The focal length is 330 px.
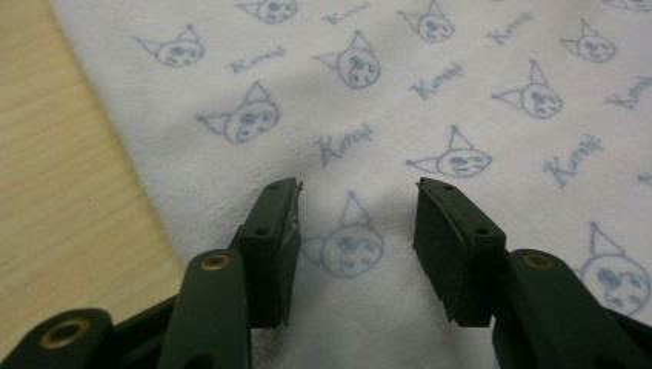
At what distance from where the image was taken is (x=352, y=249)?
4.16 inches

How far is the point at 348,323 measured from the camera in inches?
3.65

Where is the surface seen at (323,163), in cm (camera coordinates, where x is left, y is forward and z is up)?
(0.1, 12.6, 0.8)

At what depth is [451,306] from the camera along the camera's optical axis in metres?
0.080

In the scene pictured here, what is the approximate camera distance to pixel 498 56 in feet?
0.579

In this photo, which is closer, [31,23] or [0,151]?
[0,151]

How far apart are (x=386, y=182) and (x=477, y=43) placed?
0.363 ft

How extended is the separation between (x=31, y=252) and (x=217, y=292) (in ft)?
0.293

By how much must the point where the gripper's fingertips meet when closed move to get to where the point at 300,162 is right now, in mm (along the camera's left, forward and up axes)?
(19, 11, 16)

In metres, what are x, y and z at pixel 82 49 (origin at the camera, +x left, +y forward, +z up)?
(0.108, 0.146, 0.059)

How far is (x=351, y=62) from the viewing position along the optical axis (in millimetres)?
163

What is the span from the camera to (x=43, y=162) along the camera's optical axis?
0.404 feet

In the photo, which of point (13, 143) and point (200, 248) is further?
point (13, 143)

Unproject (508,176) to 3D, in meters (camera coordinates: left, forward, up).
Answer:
(-0.074, 0.135, 0.004)

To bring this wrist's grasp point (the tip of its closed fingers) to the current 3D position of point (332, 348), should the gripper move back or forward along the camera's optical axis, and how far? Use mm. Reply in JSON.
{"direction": "back", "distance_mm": 24}

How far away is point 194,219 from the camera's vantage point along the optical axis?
0.321 ft

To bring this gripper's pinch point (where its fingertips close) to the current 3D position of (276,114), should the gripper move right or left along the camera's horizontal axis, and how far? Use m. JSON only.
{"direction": "left", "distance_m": 0.030}

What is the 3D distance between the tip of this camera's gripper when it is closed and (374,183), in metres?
0.014

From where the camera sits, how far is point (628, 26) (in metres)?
0.194

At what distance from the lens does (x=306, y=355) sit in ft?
0.290

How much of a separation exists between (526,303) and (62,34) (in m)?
0.206

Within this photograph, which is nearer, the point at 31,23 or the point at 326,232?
the point at 326,232

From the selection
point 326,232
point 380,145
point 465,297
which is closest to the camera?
point 465,297

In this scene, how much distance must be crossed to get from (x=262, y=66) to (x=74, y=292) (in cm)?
11.1

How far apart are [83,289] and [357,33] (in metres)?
0.160

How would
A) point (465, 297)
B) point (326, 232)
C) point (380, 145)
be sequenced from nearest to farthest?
point (465, 297), point (326, 232), point (380, 145)

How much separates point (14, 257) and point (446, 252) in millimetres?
133
